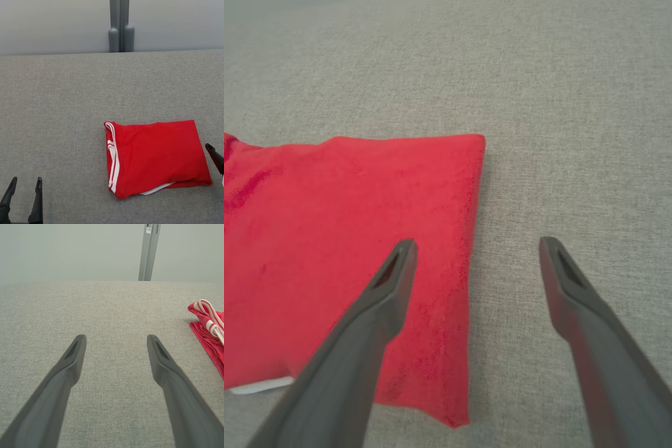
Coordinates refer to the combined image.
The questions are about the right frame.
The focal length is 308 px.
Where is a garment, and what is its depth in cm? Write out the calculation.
Pixel: (316, 248)
Edges: (281, 379), (295, 144)
Span in pixels = sqrt((295 - 281)**2 + (379 - 144)**2) = 235 px
Real span ~ 14.4 cm
Depth = focal length * real span / span in pixels = 308 * 14.4 / 235 = 18.9 cm
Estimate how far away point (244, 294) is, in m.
0.175
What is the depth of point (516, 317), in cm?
16.0
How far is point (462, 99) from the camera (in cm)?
22.8
